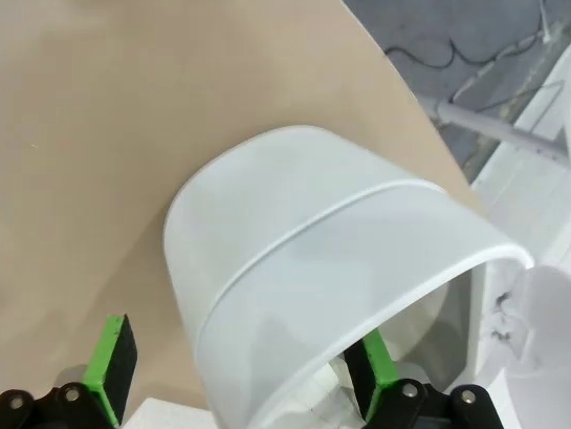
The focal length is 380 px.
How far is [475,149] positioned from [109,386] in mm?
1783

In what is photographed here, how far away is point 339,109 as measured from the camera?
0.213 meters

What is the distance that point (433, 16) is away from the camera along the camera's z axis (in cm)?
121.0

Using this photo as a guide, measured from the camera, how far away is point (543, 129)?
1.518m

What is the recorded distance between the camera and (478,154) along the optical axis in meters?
1.596

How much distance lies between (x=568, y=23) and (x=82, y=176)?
8.140 ft

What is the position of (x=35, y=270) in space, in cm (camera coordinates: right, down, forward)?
(-13.8, 2.9, 17.7)

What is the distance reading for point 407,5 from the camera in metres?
1.152

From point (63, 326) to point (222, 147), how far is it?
146 mm

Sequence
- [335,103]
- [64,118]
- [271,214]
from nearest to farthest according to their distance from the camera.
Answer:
1. [271,214]
2. [64,118]
3. [335,103]

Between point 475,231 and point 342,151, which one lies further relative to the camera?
point 342,151

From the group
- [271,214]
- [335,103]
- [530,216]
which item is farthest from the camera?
[530,216]

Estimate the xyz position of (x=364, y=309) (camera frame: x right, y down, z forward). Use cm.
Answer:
(1.8, 2.2, 8.6)

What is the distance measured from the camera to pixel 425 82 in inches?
52.07

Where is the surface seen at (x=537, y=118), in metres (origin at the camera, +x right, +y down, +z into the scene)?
(1.254, -0.492, 1.567)

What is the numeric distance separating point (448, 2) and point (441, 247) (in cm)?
150.3

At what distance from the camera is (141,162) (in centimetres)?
18.0

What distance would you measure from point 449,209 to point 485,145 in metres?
1.748

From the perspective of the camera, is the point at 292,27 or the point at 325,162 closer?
the point at 325,162

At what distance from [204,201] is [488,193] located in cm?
161.2

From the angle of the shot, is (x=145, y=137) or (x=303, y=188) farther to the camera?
(x=145, y=137)

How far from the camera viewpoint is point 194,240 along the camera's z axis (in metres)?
0.152

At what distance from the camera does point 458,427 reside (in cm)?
8.2
